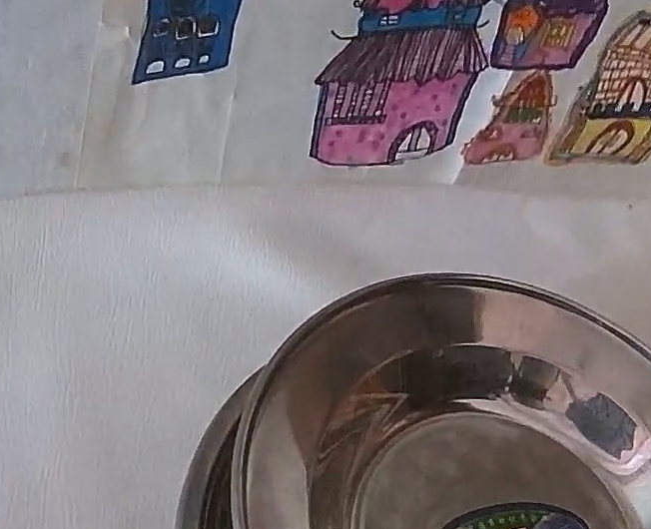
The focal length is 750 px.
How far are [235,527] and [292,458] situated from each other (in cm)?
3.0

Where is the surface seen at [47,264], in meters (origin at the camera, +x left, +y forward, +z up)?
(0.099, 0.256, 0.002)

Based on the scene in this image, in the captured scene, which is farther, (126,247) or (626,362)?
(126,247)

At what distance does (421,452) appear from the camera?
19.2 cm

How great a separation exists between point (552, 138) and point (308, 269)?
16.4 centimetres

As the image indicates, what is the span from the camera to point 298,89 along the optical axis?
11.96 inches

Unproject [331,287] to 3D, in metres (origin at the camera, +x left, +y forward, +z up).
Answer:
(-0.002, 0.288, -0.009)

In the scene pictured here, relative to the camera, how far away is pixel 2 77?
0.247m

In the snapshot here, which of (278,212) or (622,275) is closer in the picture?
(278,212)

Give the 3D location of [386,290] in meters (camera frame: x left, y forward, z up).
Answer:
(-0.016, 0.200, -0.007)

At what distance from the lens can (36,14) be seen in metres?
0.237

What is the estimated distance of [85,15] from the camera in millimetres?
245

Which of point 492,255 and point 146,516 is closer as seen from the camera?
point 146,516

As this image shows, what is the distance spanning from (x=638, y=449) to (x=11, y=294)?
0.210 meters

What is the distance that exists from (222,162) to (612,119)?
0.696ft

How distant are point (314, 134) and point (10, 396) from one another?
6.74 inches

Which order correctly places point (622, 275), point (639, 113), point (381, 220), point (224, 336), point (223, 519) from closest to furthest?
point (223, 519)
point (224, 336)
point (381, 220)
point (622, 275)
point (639, 113)

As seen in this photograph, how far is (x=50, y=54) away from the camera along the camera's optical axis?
9.83 inches

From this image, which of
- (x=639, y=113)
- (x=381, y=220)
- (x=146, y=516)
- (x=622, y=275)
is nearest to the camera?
(x=146, y=516)

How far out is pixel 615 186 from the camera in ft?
1.354

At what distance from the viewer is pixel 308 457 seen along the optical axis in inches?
6.77

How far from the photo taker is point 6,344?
0.230m

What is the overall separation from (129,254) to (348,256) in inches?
3.48
